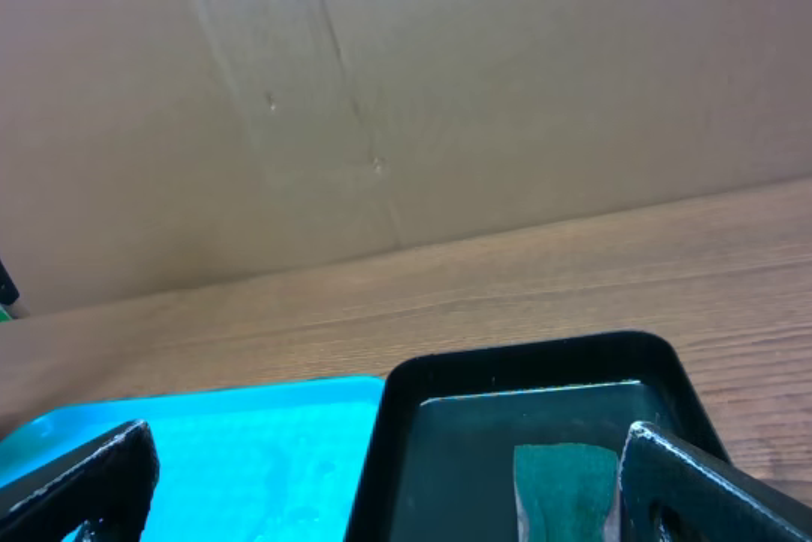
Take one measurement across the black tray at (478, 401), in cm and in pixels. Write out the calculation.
Actual size ≈ 19.0 cm
Edge pixels: (365, 461), (707, 419)
Apparent size = √((707 - 365)² + (461 - 419)²) = 345 px
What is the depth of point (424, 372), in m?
0.363
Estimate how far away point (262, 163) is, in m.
0.638
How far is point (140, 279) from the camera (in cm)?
79.0
